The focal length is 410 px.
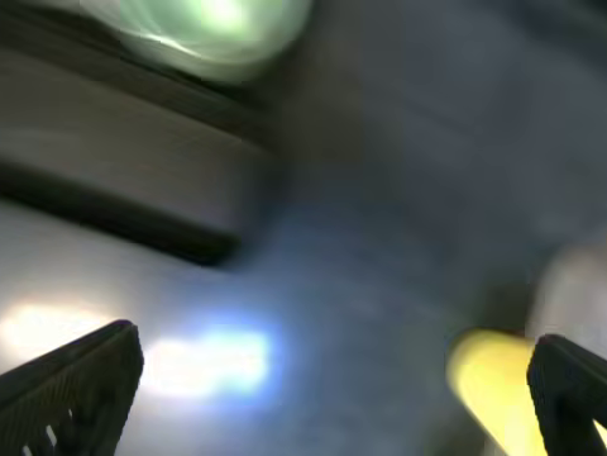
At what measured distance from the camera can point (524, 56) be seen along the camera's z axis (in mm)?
310

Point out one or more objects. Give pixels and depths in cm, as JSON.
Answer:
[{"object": "black rack", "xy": [105, 181], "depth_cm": 24.5}]

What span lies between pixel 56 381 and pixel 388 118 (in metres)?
0.26

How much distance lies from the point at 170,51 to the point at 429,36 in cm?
17.8

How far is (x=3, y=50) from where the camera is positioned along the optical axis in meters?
0.23

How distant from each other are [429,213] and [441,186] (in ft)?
0.07

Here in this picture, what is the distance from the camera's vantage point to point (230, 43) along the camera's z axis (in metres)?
0.26

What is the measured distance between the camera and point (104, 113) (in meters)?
0.24

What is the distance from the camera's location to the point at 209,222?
0.850ft

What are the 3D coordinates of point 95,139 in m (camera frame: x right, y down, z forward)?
(-0.122, -0.052, 0.243)

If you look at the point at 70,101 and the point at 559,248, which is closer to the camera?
the point at 70,101

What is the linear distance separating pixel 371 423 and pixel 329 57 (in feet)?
0.83

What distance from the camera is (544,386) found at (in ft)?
0.29

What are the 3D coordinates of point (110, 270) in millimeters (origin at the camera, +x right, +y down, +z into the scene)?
(-115, 25, 247)

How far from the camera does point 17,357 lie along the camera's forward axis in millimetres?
236

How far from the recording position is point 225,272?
26.2 centimetres
